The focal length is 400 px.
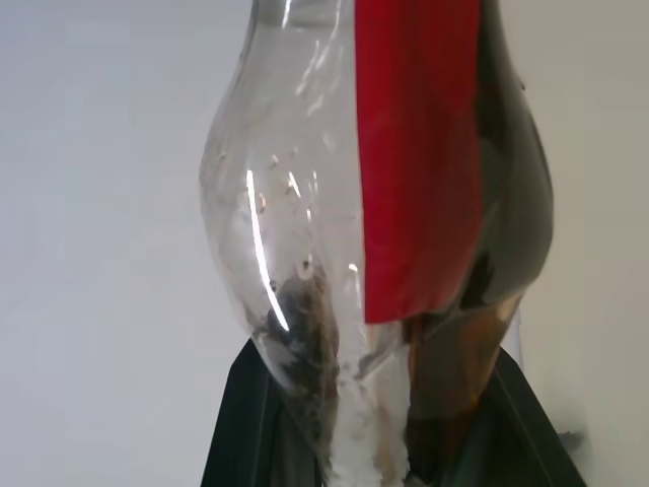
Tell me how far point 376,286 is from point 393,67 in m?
0.046

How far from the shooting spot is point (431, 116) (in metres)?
0.093

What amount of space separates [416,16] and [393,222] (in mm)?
44

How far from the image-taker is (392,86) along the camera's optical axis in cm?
8.4

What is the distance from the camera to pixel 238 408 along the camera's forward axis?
63 mm

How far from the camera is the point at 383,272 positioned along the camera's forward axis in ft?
0.248

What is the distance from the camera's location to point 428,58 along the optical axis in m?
0.091

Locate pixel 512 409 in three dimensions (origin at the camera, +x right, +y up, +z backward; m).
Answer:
(0.032, -0.027, -0.066)

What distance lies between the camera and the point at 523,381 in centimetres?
7.2

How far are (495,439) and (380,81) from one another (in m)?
0.070

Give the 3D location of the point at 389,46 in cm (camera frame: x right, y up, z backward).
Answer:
(1.3, 4.0, -8.0)

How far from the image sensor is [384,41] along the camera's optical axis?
0.258 feet

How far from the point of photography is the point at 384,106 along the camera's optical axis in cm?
8.4

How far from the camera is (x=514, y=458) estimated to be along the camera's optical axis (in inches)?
2.40

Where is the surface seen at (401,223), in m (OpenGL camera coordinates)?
(0.015, 0.004, -0.080)
